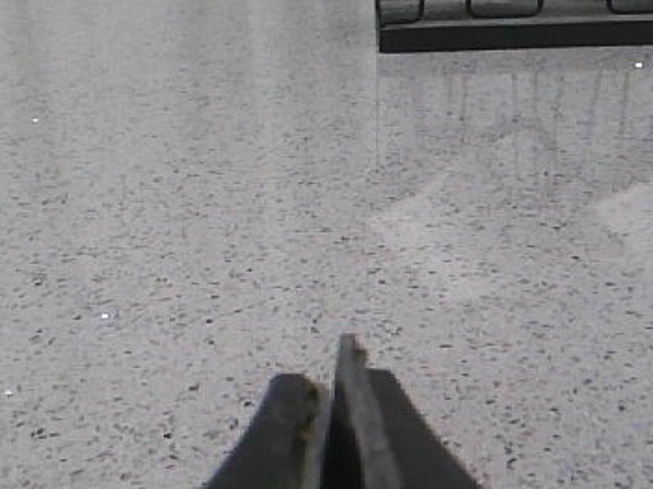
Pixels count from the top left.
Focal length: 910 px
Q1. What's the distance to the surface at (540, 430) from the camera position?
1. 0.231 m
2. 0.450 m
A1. 1

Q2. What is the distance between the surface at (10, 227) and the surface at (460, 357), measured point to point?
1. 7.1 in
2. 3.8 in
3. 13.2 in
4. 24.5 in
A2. 1

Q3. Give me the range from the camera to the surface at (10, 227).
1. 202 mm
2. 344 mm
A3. 2

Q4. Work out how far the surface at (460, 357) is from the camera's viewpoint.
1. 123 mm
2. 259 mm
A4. 2

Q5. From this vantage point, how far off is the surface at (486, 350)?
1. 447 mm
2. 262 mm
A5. 2

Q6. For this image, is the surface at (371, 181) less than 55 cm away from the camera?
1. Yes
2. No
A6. 1

